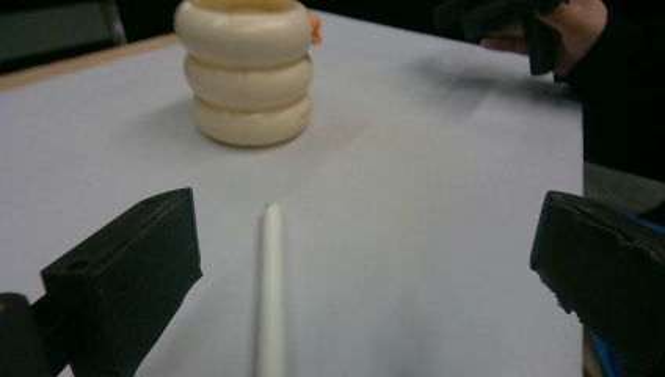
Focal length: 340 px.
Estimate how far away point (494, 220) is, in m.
0.235
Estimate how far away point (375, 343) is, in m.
0.162
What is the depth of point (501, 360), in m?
0.160
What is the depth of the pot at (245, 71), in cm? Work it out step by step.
Real size ≈ 9.6 cm
Edge pixels: (185, 73), (312, 73)
Size in the image = 312 - 185 = 127 px
Depth = focal length × real size / size in the image = 340 × 9.6 / 127 = 25.7 cm
